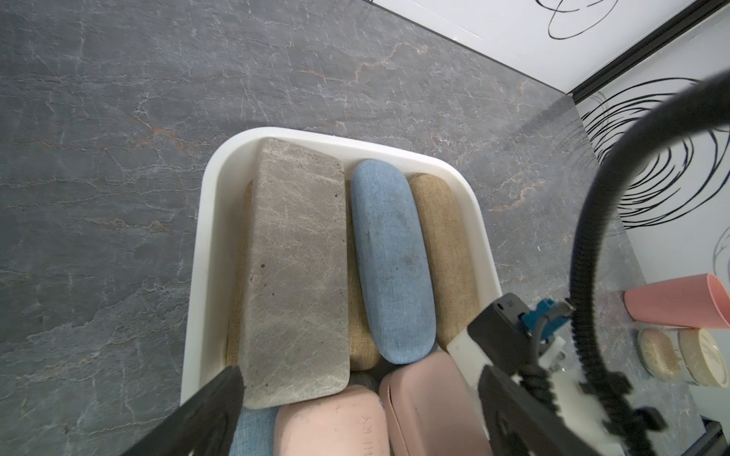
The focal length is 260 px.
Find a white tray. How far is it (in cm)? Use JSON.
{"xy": [229, 170], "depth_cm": 18.1}
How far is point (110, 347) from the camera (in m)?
0.173
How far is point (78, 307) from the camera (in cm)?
17.3
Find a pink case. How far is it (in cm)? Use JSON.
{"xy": [335, 425], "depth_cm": 14.9}
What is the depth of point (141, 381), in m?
0.175
